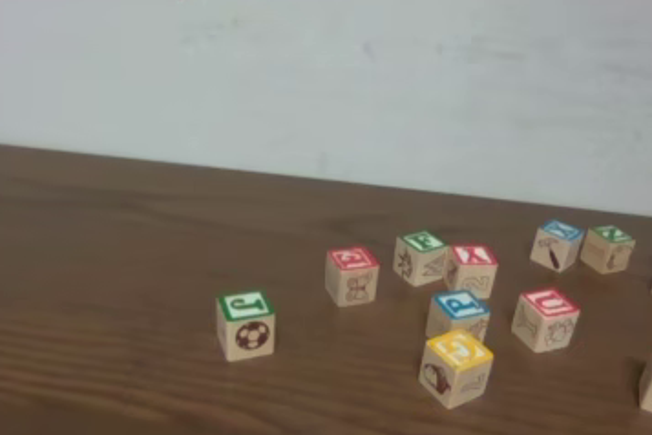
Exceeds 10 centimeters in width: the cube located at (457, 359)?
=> No
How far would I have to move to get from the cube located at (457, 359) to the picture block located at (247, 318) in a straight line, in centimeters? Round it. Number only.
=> 13
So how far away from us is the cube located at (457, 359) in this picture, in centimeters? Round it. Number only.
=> 34
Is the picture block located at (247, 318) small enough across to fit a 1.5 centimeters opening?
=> No
